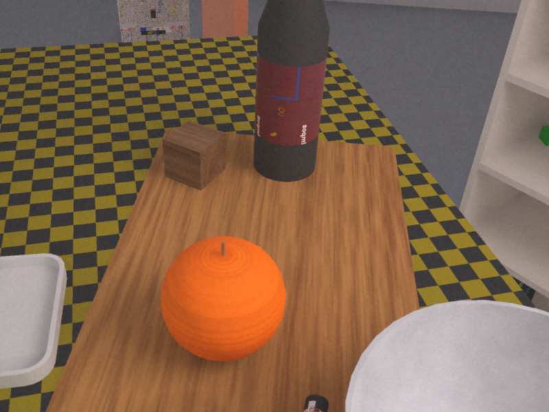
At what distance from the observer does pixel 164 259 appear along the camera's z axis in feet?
1.55

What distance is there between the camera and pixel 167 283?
0.37 m

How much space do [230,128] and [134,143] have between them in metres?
0.10

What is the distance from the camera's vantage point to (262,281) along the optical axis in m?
0.37

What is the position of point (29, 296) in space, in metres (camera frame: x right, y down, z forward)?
(-0.175, 0.065, 0.432)

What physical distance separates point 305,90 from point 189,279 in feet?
0.71

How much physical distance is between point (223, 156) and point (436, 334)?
0.28m

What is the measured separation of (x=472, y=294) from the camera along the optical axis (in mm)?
459

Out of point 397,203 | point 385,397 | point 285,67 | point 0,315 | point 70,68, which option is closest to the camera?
point 385,397

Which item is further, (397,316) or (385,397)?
(397,316)

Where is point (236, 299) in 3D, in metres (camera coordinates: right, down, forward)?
(-0.022, 0.055, 0.355)

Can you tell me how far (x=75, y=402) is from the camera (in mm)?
368

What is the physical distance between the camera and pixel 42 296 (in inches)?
17.03

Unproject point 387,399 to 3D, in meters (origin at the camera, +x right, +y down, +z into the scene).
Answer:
(0.065, 0.111, 0.345)

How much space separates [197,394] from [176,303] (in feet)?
0.20

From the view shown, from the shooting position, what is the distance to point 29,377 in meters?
0.37

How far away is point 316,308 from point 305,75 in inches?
7.57

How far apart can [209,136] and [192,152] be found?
27 millimetres

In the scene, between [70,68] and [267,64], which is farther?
[70,68]

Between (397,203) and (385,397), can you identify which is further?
(397,203)

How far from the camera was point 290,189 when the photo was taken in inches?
21.79

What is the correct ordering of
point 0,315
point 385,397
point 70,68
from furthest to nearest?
point 70,68 → point 0,315 → point 385,397

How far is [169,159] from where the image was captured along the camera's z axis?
54.5cm
